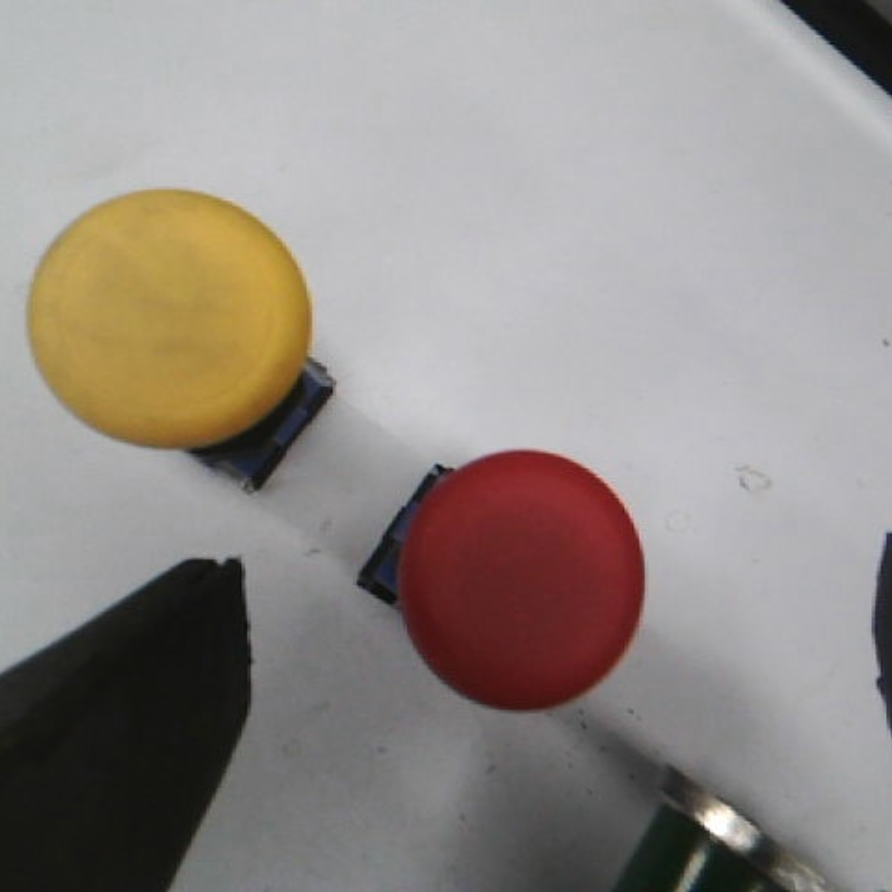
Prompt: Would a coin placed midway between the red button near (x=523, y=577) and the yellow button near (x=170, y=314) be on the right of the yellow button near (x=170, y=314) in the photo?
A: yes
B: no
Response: A

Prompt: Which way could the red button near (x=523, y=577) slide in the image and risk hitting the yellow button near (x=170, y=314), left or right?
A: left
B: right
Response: A

